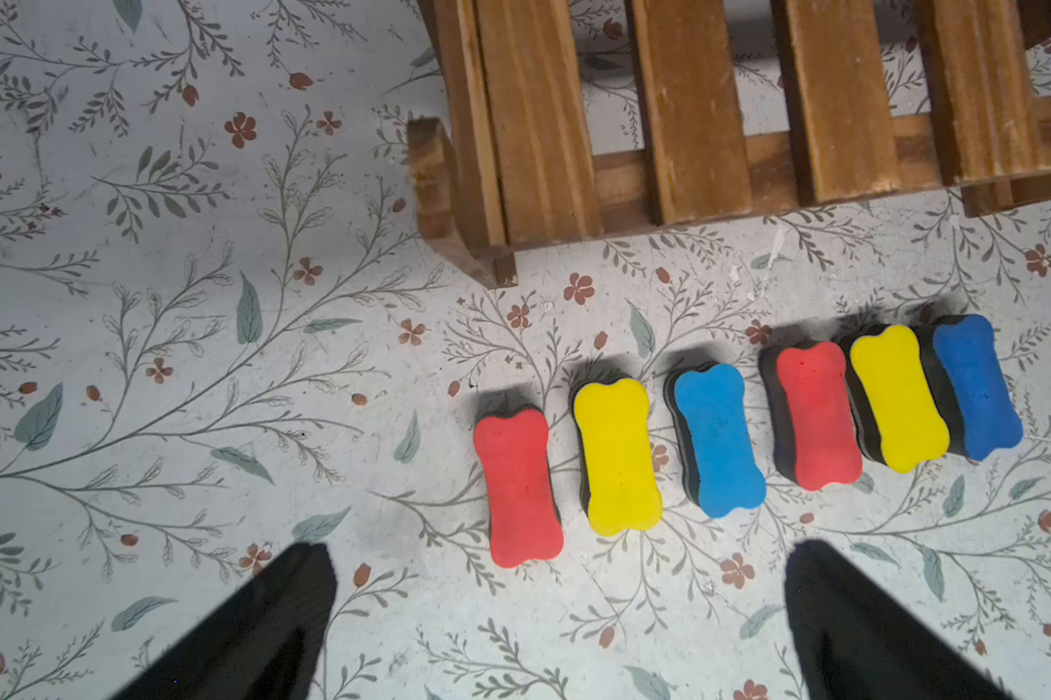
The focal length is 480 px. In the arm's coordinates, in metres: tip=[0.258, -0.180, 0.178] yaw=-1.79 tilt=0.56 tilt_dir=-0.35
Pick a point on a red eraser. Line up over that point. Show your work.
Red eraser: at (511, 441)
Where the gripper would land: (526, 428)
Error right in the image ≈ -0.007 m
Error up in the image ≈ -0.006 m
Image right, in the arm's axes = (cos(yaw), sin(yaw)) = (cos(-1.79), sin(-1.79)) = (-0.217, -0.976)
Image up, in the arm's axes = (-sin(yaw), cos(yaw)) = (0.976, -0.217)
Move = error right × image right + error up × image up = -0.007 × (-0.217, -0.976) + (-0.006) × (0.976, -0.217) = (-0.004, 0.008) m
Goal = tip + move = (0.258, -0.180) + (-0.004, 0.008) = (0.254, -0.172) m
Length of the move = √((-0.004)² + 0.008²) = 0.009 m
Lined up before the move (within 0.02 m)? 0.009 < 0.02, so yes
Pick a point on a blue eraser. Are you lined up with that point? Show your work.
Blue eraser: at (726, 482)
Where the gripper would land: (526, 428)
Error right in the image ≈ 0.101 m
Error up in the image ≈ -0.027 m
Image right, in the arm's axes = (cos(yaw), sin(yaw)) = (cos(-1.79), sin(-1.79)) = (-0.217, -0.976)
Image up, in the arm's axes = (-sin(yaw), cos(yaw)) = (0.976, -0.217)
Move = error right × image right + error up × image up = 0.101 × (-0.217, -0.976) + (-0.027) × (0.976, -0.217) = (-0.048, -0.093) m
Goal = tip + move = (0.258, -0.180) + (-0.048, -0.093) = (0.210, -0.273) m
Length of the move = √((-0.048)² + (-0.093)²) = 0.105 m
Lined up (within 0.02 m)? 0.105 ≥ 0.02, so no
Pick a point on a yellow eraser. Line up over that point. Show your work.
Yellow eraser: at (621, 495)
Where the gripper would land: (526, 428)
Error right in the image ≈ 0.047 m
Error up in the image ≈ -0.032 m
Image right, in the arm's axes = (cos(yaw), sin(yaw)) = (cos(-1.79), sin(-1.79)) = (-0.217, -0.976)
Image up, in the arm's axes = (-sin(yaw), cos(yaw)) = (0.976, -0.217)
Move = error right × image right + error up × image up = 0.047 × (-0.217, -0.976) + (-0.032) × (0.976, -0.217) = (-0.041, -0.039) m
Goal = tip + move = (0.258, -0.180) + (-0.041, -0.039) = (0.217, -0.219) m
Length of the move = √((-0.041)² + (-0.039)²) = 0.057 m
Lined up before the move (within 0.02 m)? 0.057 ≥ 0.02, so no
